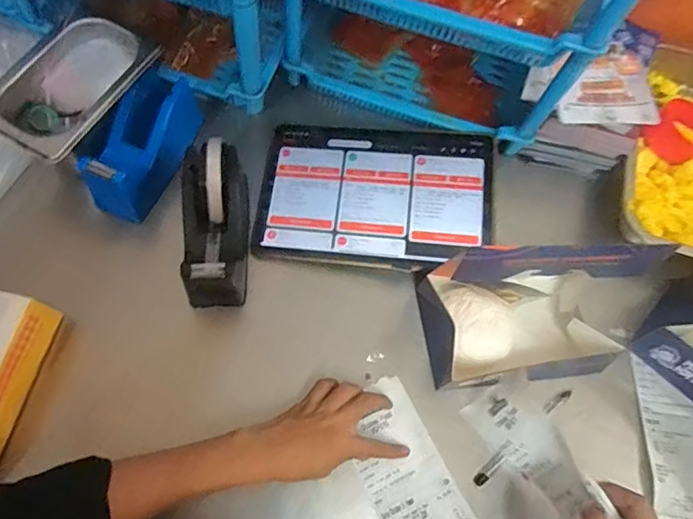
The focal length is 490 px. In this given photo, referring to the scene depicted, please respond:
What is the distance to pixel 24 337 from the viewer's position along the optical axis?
1.363 feet

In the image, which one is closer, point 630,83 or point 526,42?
point 526,42

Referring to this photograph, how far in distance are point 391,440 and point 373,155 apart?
0.302 m

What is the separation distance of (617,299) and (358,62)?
0.421 meters

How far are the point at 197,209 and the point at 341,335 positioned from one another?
0.634 feet

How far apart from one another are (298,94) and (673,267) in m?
0.467

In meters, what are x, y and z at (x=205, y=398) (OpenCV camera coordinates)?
(-0.141, 0.139, 0.483)

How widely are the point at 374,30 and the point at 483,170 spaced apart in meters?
0.253

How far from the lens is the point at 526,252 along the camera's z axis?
0.403m

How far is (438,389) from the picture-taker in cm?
49.2

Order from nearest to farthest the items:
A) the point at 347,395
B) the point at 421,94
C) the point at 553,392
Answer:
the point at 347,395 < the point at 553,392 < the point at 421,94

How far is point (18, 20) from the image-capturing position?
543 millimetres

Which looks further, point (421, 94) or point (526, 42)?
point (421, 94)

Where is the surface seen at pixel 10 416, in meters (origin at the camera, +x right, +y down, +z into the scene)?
(-0.297, 0.138, 0.415)

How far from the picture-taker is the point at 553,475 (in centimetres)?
44.1

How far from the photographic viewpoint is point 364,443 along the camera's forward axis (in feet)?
1.470

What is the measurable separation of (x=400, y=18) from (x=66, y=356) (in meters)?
0.480

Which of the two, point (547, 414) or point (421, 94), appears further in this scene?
point (421, 94)

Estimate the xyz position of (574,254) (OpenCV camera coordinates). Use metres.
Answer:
(0.181, -0.004, 0.406)

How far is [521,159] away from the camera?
1.996 ft

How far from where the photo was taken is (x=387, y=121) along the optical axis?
58.5cm

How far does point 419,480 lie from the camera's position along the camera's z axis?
464mm

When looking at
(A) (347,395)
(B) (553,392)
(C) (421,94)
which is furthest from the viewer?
(C) (421,94)
